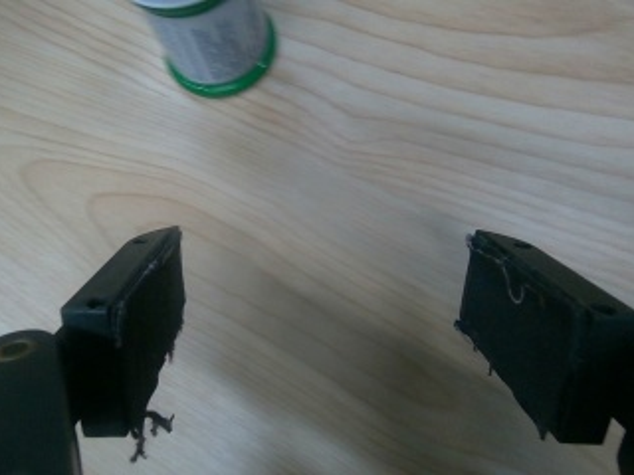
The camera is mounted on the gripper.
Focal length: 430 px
[request] Estimate the true distance between the spot at pixel (440, 157) and the spot at pixel (539, 105). I need it in m.
[reply] approx. 0.034 m
[request] distance from camera to the spot at pixel (502, 135)? I need it in m.
[reply] approx. 0.134 m
[request] Could you estimate how far the spot at pixel (314, 62) is from the camera? I need it in m.
[reply] approx. 0.143 m
[request] What's the depth to the spot at pixel (373, 228)? I need it in m.
[reply] approx. 0.129 m
[request] Let me check the distance from the spot at pixel (314, 62) to the spot at pixel (264, 317). I need it in m.
[reply] approx. 0.085 m
[request] From where this photo was taken, how far away is the spot at pixel (143, 230)? I need it in m.
[reply] approx. 0.131 m
[request] For this image, determine the depth of the spot at pixel (264, 317). I need it in m.
[reply] approx. 0.123 m
[request] So how far away from us is the spot at pixel (440, 157) in this picture? I need it in m.
[reply] approx. 0.133 m
